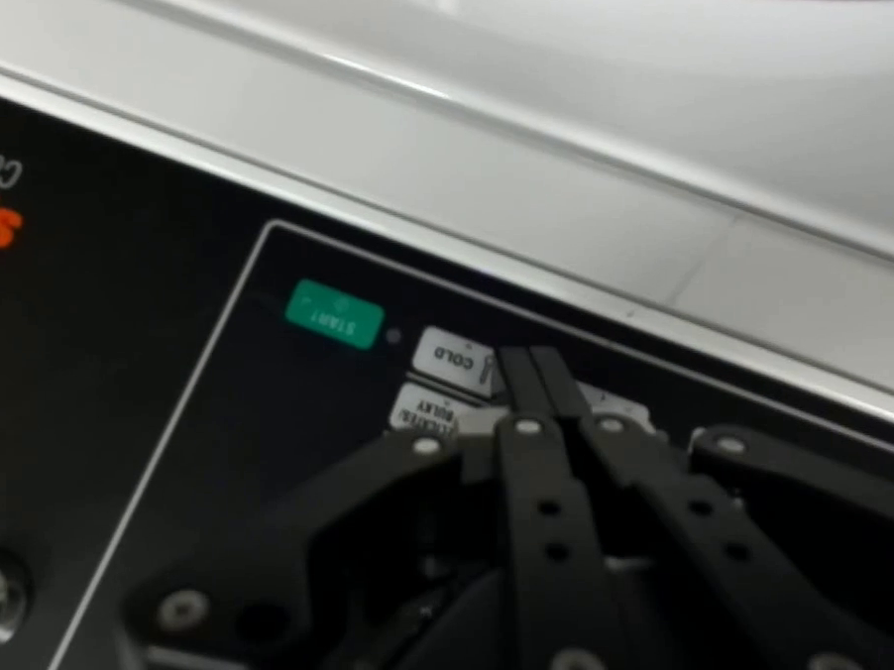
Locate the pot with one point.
not in frame
